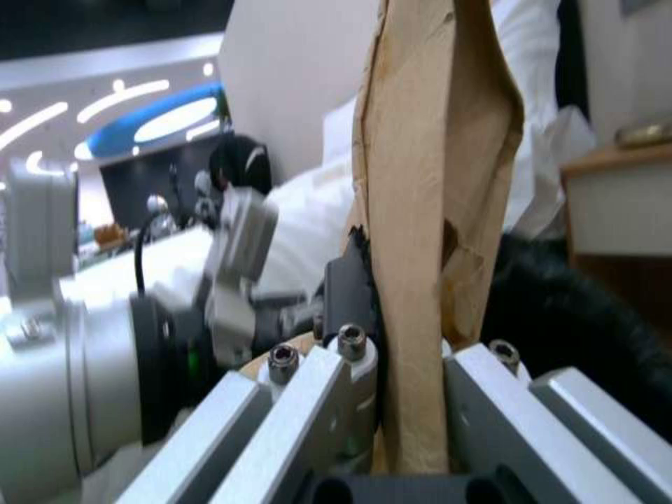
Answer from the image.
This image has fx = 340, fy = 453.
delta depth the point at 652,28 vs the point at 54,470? 74.7 cm
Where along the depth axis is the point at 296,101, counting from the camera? 220.3 cm
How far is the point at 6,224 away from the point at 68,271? 3.1 cm
